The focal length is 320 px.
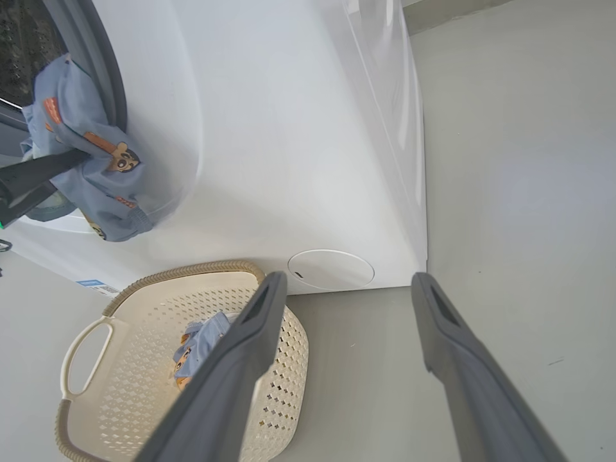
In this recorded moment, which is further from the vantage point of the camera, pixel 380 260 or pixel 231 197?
pixel 380 260

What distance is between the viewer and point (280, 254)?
375mm

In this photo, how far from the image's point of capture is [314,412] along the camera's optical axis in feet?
1.27

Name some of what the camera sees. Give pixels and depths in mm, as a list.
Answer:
- grey seal [111,83]: 242 mm

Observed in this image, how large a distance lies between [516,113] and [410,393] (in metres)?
0.47

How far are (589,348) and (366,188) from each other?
0.939ft

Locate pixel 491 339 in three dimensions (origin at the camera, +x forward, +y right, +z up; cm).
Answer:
(33.7, 20.9, -12.4)

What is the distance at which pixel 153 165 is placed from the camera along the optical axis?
1.015ft

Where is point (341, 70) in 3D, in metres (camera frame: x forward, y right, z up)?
(0.186, 0.020, 0.096)

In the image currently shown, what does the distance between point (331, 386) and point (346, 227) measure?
0.716 ft

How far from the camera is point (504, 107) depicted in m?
0.51

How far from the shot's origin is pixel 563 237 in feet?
1.17

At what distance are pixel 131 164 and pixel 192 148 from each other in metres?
0.06

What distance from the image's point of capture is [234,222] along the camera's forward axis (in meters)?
0.34

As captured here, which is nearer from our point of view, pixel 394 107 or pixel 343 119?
pixel 343 119

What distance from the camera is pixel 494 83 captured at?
548mm

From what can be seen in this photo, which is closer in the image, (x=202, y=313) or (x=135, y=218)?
(x=135, y=218)

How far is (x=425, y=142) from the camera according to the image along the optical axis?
552 millimetres
